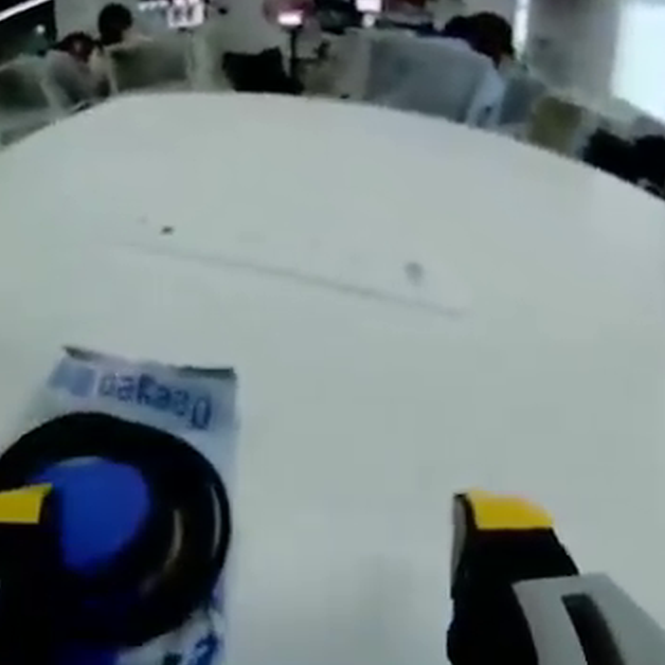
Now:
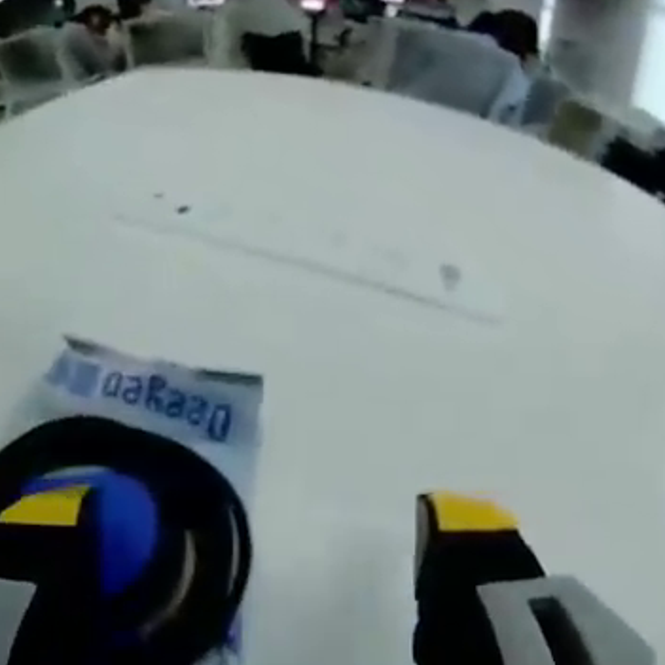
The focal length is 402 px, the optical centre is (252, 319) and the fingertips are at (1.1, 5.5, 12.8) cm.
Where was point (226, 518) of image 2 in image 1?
[208, 495]
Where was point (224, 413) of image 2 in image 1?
[205, 404]
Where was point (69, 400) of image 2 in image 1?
[70, 400]
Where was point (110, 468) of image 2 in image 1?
[106, 458]
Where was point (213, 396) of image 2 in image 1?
[194, 390]
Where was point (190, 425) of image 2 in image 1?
[176, 416]
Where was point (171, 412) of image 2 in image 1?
[159, 405]
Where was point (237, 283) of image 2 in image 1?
[219, 293]
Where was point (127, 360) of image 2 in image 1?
[120, 363]
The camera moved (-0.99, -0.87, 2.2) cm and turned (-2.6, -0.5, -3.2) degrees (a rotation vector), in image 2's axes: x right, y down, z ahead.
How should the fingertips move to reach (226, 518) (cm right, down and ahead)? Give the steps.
Same point in image 1: (208, 495)
Lens distortion: too large to triangulate
Estimated depth ≈ 12.6 cm
Right of the camera ≈ -0.9 cm
Down from the camera ≈ 6.8 cm
From the fingertips = (right, down, depth) - fingertips = (-0.9, 6.8, 12.6) - (1.1, 5.5, 12.8) = (-2.0, 1.3, -0.2) cm
Would closing now pinch that exact spot? maybe
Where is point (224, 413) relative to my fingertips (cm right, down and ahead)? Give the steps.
Same point in image 1: (205, 404)
Lens distortion: small
With the camera's turn undone = (205, 404) rotated by (2.6, 0.5, 3.2) degrees = (205, 382)
Disparity in y = 382 - 413 = -31 px
Pixels from centre = 382 - 319 = 63 px
Depth = (focal length · move down - pixels from centre · move ahead) / disparity = (402 · (-0.87) - 63 · 2.2) / (-31) = (-349.74 - 138.6) / (-31) = -488.34 / (-31) = 15.8 cm
Right of the camera = (x - centre x) · depth / focal length = (224 - 252) · 15.8 / 402 = -1.1 cm
Down from the camera = (y - centre y) · depth / focal length = (413 - 319) · 15.8 / 402 = 3.7 cm
From the fingertips = (right, down, depth) - fingertips = (-1.1, 3.7, 15.8) - (1.1, 5.5, 12.8) = (-2.2, -1.8, 3.0) cm
Would closing now pinch that exact spot? no
